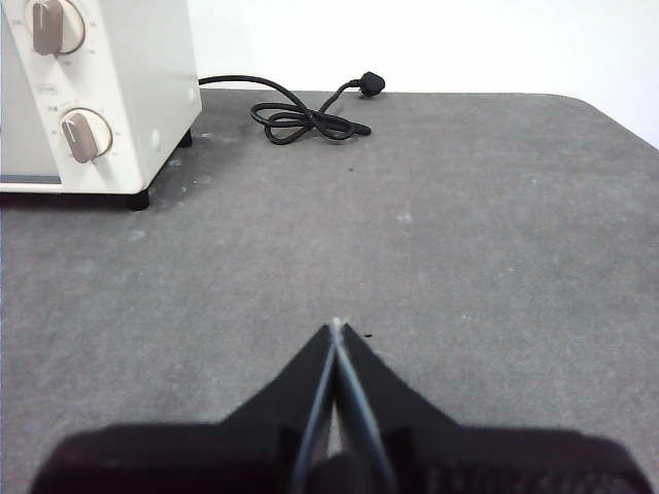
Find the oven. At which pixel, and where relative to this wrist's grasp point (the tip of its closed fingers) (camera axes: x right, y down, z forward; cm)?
(98, 93), offset (-16.8, -13.3, 19.4)

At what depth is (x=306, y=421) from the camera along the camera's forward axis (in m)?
0.08

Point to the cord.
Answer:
[304,116]

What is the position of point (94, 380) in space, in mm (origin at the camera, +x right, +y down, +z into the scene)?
(-134, 74, 257)

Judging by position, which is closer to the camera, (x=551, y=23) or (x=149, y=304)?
(x=149, y=304)

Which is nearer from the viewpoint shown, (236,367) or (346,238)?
(236,367)

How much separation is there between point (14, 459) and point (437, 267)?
0.28 m

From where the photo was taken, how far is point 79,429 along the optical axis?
0.23m

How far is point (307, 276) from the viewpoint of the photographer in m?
0.34

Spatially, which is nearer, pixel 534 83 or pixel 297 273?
pixel 297 273

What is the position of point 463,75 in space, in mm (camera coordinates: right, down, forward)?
(196, -264, 723)

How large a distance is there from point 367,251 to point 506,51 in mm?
503

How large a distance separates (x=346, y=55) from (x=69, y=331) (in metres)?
0.57

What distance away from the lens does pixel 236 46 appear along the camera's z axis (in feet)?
2.28

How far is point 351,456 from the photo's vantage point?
0.329 feet

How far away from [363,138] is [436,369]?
36.2 centimetres

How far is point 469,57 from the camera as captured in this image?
706 mm

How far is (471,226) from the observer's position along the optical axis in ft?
1.33

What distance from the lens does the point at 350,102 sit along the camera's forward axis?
68.5 centimetres
